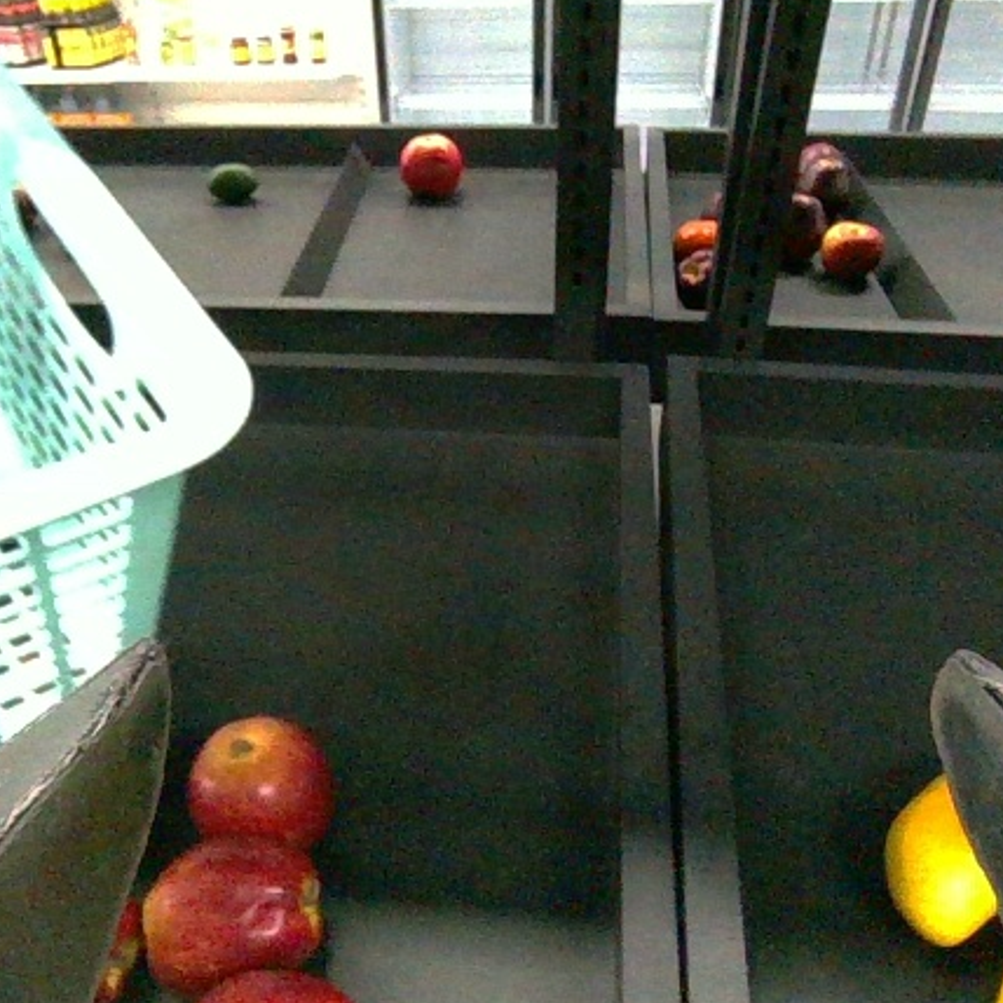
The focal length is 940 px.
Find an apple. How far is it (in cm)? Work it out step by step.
Location: (230, 910)
Edge pixels: (142, 934), (319, 885)
Apparent size = √((319 − 142)² + (934 − 885)²) = 184 px
Physical size ≈ 8.6 cm
Distance from the camera = focal length × physical size / apparent size = 940 × 8.6 / 184 = 43.9 cm
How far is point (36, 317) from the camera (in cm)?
41.3
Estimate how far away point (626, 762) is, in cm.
53.2
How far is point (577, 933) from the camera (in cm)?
47.8
